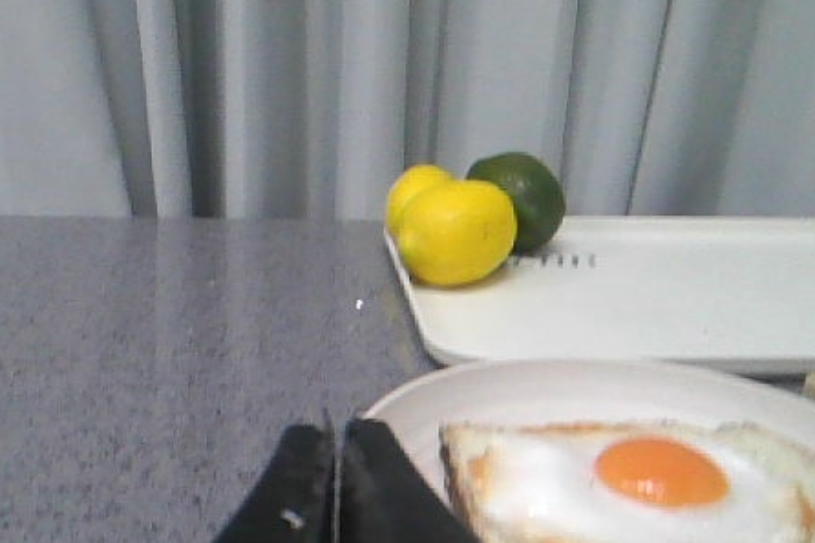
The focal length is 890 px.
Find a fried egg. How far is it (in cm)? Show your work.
Location: (625, 505)
Edges: (475, 496), (814, 517)
Apparent size = √((814 - 475)² + (517 - 496)²) = 340 px
Real size ≈ 10.6 cm
Depth = focal length × real size / apparent size = 890 × 10.6 / 340 = 27.7 cm
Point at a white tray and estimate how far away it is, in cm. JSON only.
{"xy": [739, 295], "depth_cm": 54.1}
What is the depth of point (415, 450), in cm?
34.3
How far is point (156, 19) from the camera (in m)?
0.67
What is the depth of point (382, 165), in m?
0.72
